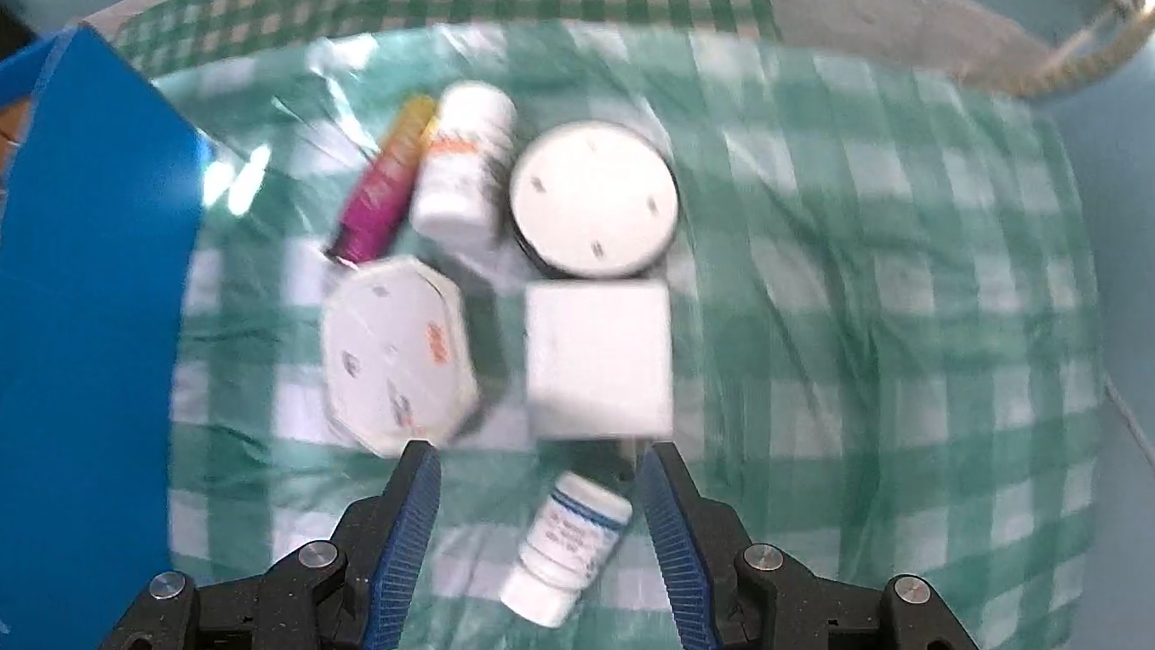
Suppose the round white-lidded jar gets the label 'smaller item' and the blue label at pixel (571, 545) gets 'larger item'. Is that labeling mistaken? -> yes
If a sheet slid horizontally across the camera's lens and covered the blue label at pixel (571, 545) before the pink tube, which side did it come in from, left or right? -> right
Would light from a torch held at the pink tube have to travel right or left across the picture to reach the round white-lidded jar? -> right
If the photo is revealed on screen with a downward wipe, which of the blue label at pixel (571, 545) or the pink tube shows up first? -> the pink tube
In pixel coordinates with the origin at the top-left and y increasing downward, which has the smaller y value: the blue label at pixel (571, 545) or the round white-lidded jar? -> the round white-lidded jar
